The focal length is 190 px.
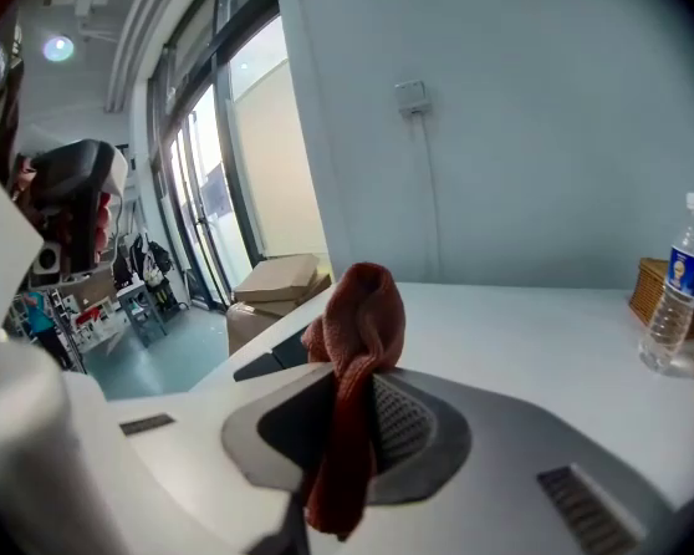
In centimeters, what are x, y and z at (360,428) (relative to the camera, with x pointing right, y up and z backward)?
(0.8, -8.9, -9.3)

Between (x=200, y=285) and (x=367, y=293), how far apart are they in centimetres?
294.0

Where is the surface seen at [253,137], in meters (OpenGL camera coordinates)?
(-0.623, 0.927, -0.986)

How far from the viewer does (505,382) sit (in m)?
0.192

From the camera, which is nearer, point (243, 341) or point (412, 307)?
point (412, 307)

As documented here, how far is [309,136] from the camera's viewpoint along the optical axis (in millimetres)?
510

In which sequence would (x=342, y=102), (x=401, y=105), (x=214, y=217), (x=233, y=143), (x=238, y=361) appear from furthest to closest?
(x=214, y=217) > (x=233, y=143) > (x=342, y=102) > (x=401, y=105) > (x=238, y=361)

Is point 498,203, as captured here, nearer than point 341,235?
Yes

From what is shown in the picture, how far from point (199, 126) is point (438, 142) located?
6.755ft

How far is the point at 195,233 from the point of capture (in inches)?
66.00

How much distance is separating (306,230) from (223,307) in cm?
192.8

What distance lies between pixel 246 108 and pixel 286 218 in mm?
853

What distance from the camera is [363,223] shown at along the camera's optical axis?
1.845 feet

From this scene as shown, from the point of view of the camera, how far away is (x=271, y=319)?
55.1 centimetres

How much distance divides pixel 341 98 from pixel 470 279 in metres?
0.659

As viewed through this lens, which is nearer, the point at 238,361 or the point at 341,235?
the point at 238,361

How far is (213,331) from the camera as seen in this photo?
1.888 m

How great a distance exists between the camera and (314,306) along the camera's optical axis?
1.540ft

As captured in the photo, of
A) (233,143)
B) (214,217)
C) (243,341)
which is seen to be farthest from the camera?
(214,217)

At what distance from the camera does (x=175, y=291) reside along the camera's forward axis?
2560 mm

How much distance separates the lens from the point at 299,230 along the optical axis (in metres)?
1.116

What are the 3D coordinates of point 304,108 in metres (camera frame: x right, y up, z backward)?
(-0.139, 0.549, -0.476)

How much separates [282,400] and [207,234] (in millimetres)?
2112
